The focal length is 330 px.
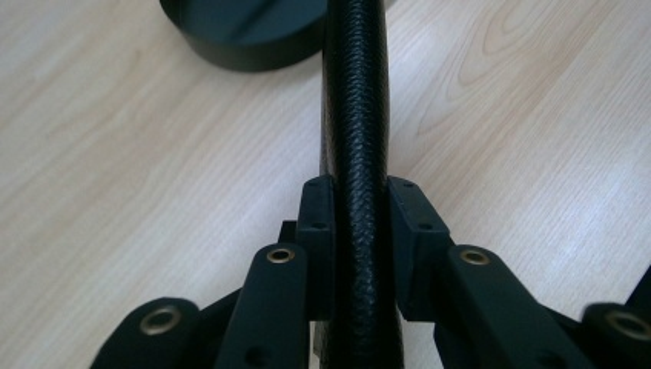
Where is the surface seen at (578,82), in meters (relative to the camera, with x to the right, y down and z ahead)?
(0.161, -0.065, 0.211)

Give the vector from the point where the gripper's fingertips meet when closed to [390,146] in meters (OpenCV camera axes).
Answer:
(0.032, -0.032, 0.102)

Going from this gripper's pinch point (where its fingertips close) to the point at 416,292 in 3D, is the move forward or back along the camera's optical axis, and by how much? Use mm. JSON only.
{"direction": "back", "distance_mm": 37}

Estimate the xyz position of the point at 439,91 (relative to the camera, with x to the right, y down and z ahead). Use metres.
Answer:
(0.076, -0.062, 0.223)

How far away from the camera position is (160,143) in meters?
0.240

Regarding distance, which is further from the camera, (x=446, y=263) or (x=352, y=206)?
(x=352, y=206)

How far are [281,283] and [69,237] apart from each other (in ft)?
0.769

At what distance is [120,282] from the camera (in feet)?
0.694

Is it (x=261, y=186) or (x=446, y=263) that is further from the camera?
(x=261, y=186)

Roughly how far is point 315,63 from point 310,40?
0.055 feet

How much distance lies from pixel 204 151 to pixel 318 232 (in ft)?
0.589

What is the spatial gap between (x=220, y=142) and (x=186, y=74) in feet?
0.224

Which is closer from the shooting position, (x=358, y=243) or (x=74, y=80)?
(x=358, y=243)

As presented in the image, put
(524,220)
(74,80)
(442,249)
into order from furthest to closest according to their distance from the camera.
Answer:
(74,80), (524,220), (442,249)

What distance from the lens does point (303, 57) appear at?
0.794ft

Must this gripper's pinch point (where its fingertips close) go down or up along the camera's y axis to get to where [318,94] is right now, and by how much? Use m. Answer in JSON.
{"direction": "up", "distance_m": 0.071}

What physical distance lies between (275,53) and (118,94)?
13.3 centimetres

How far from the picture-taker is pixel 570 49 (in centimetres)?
21.8

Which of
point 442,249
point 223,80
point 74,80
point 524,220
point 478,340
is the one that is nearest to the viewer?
point 478,340

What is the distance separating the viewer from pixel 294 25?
0.838 feet

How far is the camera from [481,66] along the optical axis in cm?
22.4

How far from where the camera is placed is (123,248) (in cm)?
21.8

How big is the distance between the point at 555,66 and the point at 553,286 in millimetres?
140

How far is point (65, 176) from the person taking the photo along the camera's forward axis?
0.794 feet

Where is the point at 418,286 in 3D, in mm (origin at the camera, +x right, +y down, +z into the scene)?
(21, 23, 76)

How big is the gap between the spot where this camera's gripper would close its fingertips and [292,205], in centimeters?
10.3

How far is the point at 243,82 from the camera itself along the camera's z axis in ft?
0.808
